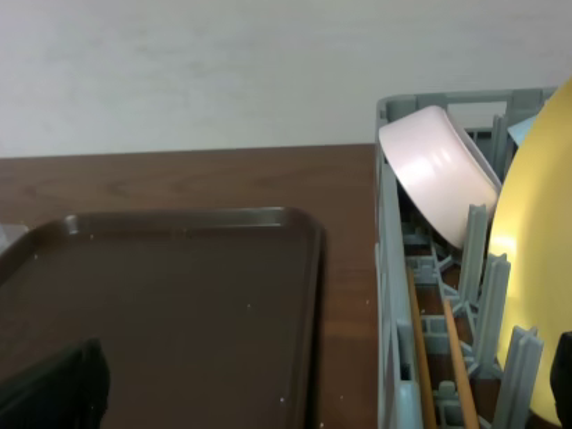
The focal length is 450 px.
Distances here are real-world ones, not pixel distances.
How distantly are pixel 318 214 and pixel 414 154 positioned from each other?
0.162 meters

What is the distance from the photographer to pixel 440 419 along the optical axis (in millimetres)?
238

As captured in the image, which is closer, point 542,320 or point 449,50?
point 542,320

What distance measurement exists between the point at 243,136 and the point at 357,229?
254 millimetres

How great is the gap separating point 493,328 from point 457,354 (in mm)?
30

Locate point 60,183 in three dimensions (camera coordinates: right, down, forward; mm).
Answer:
(-284, -39, 591)

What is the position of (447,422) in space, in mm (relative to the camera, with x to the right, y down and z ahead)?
(89, 115, 242)

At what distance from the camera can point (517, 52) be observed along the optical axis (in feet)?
1.641

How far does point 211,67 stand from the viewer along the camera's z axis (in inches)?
22.51

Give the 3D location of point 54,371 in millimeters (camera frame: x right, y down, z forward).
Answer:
(-40, 27, 82)

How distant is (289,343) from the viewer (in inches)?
12.47

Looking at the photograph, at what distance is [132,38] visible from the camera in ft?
1.868

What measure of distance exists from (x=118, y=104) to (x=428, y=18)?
0.411 metres

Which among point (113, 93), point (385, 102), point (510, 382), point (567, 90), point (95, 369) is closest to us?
point (95, 369)

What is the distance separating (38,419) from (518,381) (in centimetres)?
19.3

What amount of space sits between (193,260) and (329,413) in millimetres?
199

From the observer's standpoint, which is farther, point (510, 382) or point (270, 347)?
point (270, 347)

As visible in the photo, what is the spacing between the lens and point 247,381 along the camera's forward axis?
294 mm

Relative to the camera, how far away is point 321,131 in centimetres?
59.1

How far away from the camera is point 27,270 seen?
0.431m

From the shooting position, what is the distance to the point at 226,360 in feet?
1.021

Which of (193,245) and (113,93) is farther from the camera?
(113,93)

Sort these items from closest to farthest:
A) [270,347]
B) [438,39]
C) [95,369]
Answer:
[95,369]
[270,347]
[438,39]
